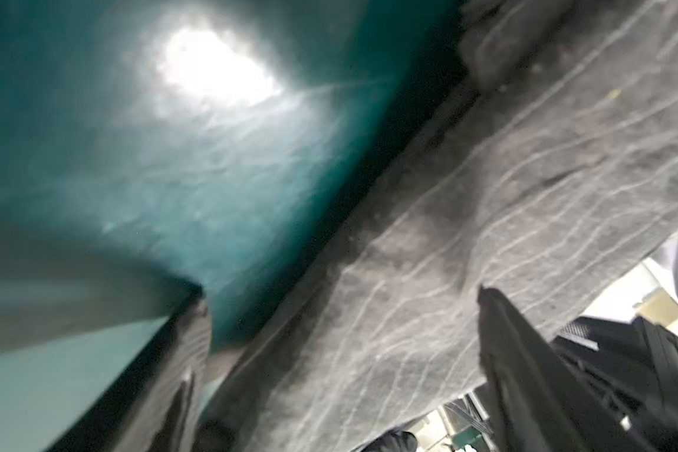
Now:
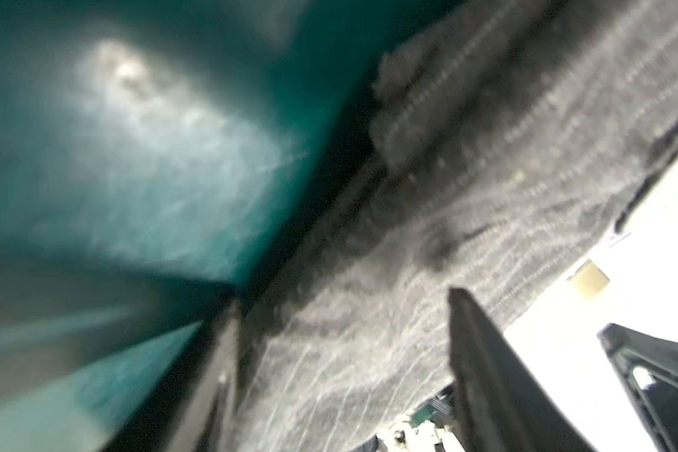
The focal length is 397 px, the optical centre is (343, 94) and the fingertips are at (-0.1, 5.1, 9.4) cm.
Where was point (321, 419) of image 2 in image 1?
[379, 380]
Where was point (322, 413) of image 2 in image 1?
[381, 374]
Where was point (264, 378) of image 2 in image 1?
[337, 306]
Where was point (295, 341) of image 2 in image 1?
[369, 270]
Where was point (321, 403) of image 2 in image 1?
[380, 363]
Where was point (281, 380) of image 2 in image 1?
[352, 313]
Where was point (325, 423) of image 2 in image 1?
[383, 385]
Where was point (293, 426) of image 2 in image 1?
[353, 380]
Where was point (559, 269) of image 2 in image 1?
[641, 246]
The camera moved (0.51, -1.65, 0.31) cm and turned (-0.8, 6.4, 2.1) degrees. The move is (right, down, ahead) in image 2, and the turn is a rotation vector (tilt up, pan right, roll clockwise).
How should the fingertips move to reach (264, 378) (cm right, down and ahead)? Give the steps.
Same point in image 1: (337, 306)
Lens distortion: small
With the camera's turn undone = (337, 306) rotated by (0.8, -6.4, -2.1) degrees = (300, 301)
Parallax in y = 301 - 378 = -77 px
Pixels from centre = 301 - 94 = 207 px
Depth = (focal length * move down - pixels from centre * move ahead) / parallax = (397 * (-1.65) - 207 * 0.31) / (-77) = (-655.05 - 64.17) / (-77) = -719.22 / (-77) = 9.3 cm
Right of the camera ≈ -1.9 cm
Down from the camera ≈ 6.3 cm
From the fingertips = (right, down, depth) - fingertips = (-1.9, 6.3, 9.3) - (-0.1, 5.1, 9.4) = (-1.8, 1.2, -0.1) cm
Between the fingers? maybe
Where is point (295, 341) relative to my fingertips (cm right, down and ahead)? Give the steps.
Same point in image 1: (369, 270)
Lens distortion: small
With the camera's turn undone = (369, 270) rotated by (0.8, -6.4, -2.1) degrees = (331, 263)
Parallax in y = 263 - 341 = -78 px
Pixels from centre = 263 - 94 = 169 px
Depth = (focal length * move down - pixels from centre * move ahead) / parallax = (397 * (-1.65) - 169 * 0.31) / (-78) = (-655.05 - 52.39) / (-78) = -707.44 / (-78) = 9.1 cm
Right of the camera ≈ -1.1 cm
Down from the camera ≈ 5.3 cm
From the fingertips = (right, down, depth) - fingertips = (-1.1, 5.3, 9.1) - (-0.1, 5.1, 9.4) = (-1.0, 0.2, -0.3) cm
Between the fingers? yes
